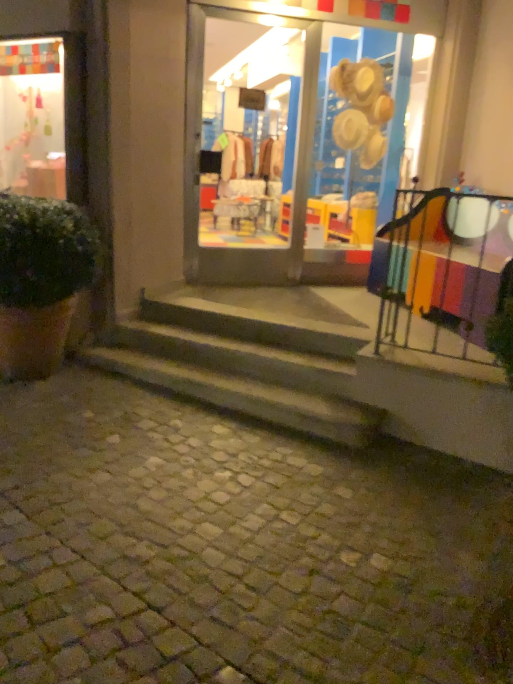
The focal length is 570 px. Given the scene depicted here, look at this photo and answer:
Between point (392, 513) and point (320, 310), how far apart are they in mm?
1904

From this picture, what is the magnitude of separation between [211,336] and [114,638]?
224 centimetres

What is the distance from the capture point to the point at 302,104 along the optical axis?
15.1 feet

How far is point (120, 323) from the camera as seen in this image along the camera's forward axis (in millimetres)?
3922

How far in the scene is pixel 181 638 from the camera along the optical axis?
1674mm

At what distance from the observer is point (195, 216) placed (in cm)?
466

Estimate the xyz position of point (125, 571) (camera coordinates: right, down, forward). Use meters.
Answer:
(-0.43, 0.79, 1.91)

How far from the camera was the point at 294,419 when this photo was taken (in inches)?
119

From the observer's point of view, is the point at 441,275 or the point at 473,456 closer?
the point at 473,456

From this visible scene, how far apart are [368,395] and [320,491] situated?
0.78 meters

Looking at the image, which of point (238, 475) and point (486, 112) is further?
point (486, 112)

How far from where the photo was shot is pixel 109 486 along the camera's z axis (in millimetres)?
2389

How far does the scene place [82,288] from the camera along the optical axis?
11.5ft

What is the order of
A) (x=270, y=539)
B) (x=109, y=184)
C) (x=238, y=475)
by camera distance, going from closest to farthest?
(x=270, y=539) < (x=238, y=475) < (x=109, y=184)

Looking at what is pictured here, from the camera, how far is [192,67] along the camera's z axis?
426 cm

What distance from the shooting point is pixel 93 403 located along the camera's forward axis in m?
3.12

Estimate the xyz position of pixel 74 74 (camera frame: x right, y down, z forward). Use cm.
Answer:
(-109, -157, 347)

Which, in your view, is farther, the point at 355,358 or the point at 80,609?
the point at 355,358

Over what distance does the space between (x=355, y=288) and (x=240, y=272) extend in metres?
0.99

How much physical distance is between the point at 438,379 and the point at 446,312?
62 cm

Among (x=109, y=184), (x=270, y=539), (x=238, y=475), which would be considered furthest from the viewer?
(x=109, y=184)

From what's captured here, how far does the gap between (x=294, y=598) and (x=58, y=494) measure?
40.8 inches

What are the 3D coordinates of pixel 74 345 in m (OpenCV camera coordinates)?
(-1.18, 0.07, 3.72)
